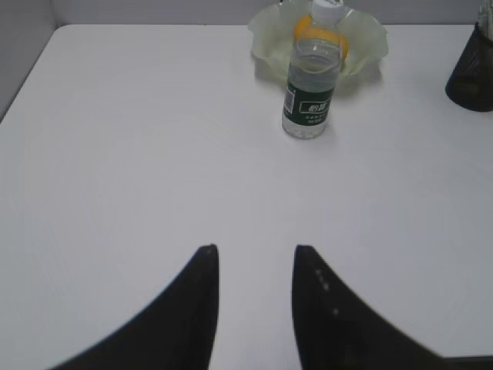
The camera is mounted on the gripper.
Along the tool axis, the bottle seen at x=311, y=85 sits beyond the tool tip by 0.340 metres.
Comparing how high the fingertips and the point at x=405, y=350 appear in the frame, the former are higher.
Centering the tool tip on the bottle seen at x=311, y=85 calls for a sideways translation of 0.070 metres to the right.
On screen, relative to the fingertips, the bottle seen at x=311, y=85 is higher.
